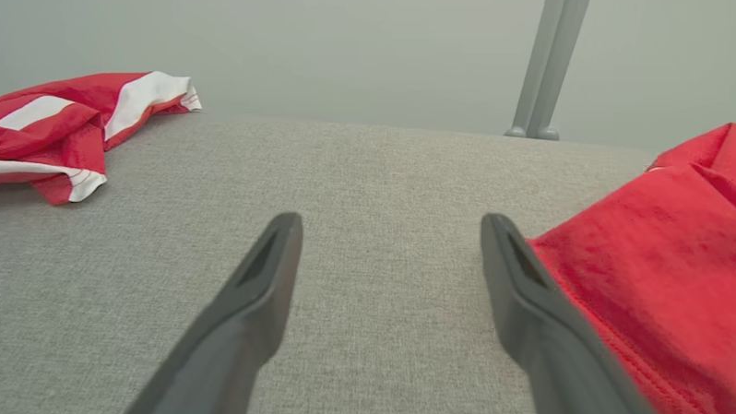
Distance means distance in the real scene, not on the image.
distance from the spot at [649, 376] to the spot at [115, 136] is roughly 0.39 m
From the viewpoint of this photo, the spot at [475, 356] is 0.22 m away.
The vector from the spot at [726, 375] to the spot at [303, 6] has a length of 0.60 m.
